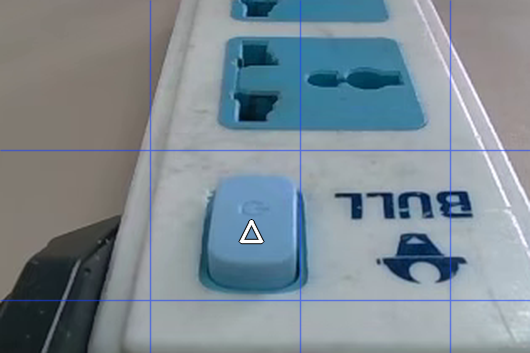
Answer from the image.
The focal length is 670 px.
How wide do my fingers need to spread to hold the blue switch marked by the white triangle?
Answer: 13 millimeters
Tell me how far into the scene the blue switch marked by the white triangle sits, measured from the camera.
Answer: 82 millimeters
